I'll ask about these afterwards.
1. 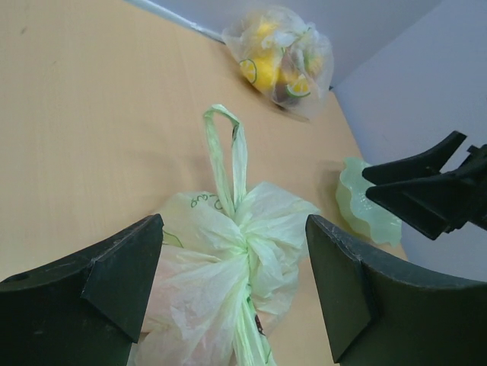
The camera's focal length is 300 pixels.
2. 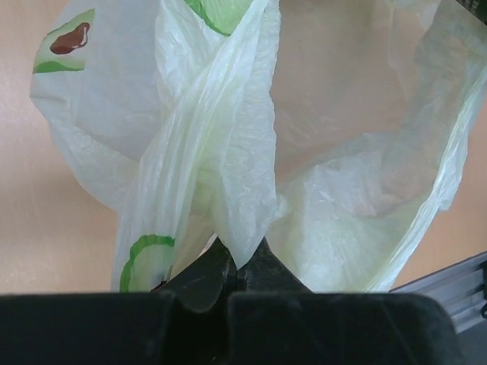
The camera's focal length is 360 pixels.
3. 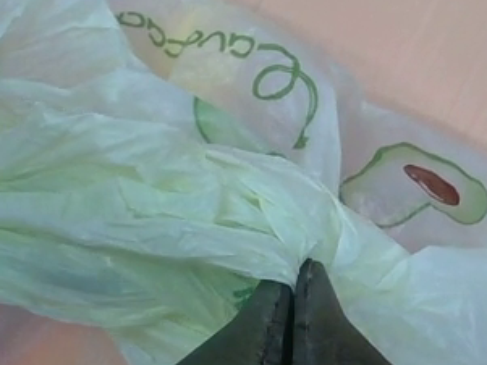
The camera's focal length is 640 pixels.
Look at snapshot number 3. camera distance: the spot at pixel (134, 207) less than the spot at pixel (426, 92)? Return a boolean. True
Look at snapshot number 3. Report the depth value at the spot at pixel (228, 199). ~0.148 m.
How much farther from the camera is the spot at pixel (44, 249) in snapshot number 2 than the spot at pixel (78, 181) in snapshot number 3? 0.091 m.
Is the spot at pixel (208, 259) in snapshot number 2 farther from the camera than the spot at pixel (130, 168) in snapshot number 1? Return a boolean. False
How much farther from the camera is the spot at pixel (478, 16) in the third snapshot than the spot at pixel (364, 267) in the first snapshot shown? 0.208 m.
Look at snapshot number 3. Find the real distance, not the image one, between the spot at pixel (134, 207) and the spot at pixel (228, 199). ~0.022 m.
